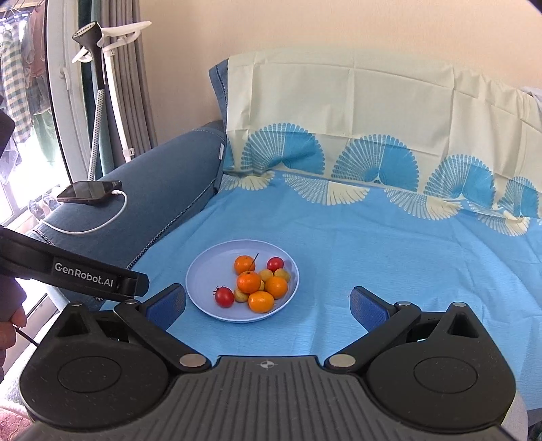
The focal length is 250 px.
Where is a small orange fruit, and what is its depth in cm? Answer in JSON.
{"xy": [249, 281], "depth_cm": 38.5}
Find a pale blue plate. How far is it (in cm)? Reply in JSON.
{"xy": [211, 270], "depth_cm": 46.1}
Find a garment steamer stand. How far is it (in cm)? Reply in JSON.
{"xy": [130, 31], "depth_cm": 53.0}
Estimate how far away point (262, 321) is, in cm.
37.5
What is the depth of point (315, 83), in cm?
64.7
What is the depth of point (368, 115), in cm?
64.0
